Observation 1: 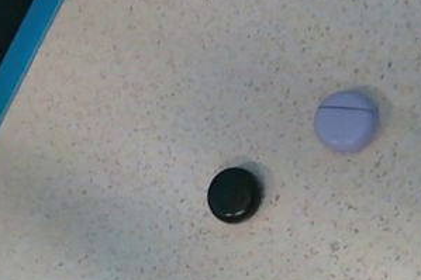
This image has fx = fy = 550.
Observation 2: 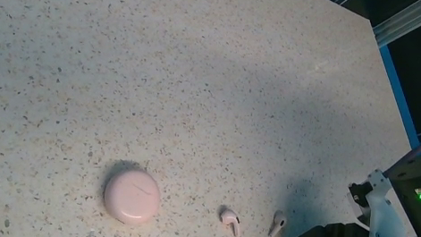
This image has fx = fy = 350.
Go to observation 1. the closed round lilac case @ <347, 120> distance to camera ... 43 cm
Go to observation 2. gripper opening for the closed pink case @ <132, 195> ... 5 cm
